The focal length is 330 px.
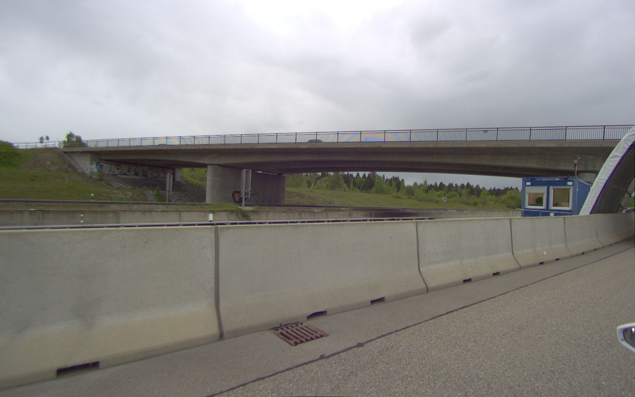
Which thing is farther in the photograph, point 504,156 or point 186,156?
point 186,156

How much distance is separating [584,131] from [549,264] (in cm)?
2503

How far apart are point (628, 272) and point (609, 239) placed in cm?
723

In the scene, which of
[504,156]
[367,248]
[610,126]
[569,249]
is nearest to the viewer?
[367,248]

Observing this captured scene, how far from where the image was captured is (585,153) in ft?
92.1

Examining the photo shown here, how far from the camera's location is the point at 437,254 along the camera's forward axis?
19.5 feet

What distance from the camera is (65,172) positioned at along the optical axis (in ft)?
162

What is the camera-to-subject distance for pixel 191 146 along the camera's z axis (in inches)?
1673

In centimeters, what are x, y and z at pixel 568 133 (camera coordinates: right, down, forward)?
(2055, -533, 2698)

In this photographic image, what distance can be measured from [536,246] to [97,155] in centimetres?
6140

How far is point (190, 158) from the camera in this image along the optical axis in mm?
45328

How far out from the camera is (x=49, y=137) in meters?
54.7

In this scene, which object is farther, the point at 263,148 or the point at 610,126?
the point at 263,148

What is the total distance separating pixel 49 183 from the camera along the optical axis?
43302 millimetres

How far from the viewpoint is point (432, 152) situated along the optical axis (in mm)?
32770

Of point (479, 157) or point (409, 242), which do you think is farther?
point (479, 157)

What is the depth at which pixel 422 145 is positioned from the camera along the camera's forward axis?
31169mm

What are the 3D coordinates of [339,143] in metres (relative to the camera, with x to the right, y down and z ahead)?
(2.02, -5.83, 34.39)

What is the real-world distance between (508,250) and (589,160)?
28.0 m

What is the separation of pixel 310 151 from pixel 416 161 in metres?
11.8

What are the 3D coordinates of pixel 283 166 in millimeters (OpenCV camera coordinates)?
(-5095, -4575, 45331)

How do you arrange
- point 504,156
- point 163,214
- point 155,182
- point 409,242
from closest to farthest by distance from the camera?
point 409,242 → point 163,214 → point 504,156 → point 155,182

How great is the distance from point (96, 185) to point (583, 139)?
58018mm
